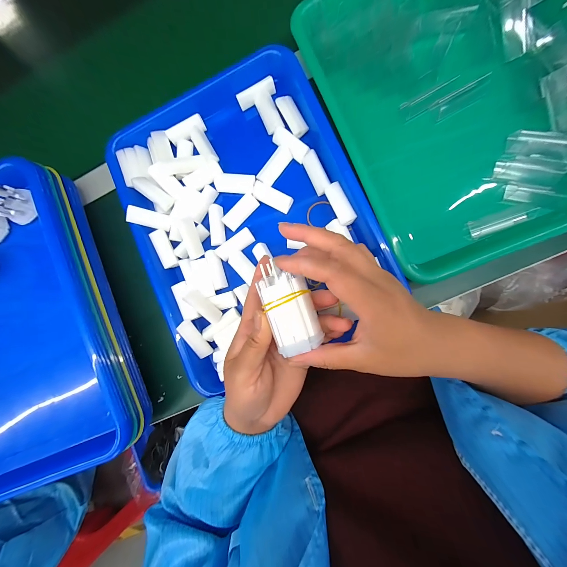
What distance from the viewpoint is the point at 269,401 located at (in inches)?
8.19

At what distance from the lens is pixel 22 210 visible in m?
0.268

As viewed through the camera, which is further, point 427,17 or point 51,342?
point 51,342

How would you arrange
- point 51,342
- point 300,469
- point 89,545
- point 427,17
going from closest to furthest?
1. point 300,469
2. point 427,17
3. point 51,342
4. point 89,545

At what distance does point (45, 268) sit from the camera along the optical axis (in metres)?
0.316

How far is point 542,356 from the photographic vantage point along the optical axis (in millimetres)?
209

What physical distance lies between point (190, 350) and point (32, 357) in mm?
254

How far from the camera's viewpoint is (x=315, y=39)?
10.17 inches

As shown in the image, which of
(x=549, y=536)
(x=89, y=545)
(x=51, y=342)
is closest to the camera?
(x=549, y=536)

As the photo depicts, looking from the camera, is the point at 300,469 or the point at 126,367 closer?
the point at 300,469

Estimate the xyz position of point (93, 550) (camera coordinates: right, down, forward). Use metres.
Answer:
(-0.586, 0.825, 0.740)

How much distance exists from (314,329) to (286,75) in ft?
0.919

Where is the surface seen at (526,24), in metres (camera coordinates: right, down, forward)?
(0.238, -0.254, 0.235)

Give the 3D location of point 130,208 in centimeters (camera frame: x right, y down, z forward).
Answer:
(-16.7, -8.2, 26.1)

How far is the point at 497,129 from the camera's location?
0.248 metres

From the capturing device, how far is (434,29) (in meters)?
0.246

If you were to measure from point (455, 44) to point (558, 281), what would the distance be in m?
0.650

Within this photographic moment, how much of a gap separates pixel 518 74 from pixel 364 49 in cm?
15.6

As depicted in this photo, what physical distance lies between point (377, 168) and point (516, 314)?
873mm

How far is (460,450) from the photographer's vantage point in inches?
6.76

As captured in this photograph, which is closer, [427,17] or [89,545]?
[427,17]

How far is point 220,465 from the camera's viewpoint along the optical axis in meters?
0.212

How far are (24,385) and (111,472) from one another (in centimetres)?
127.6
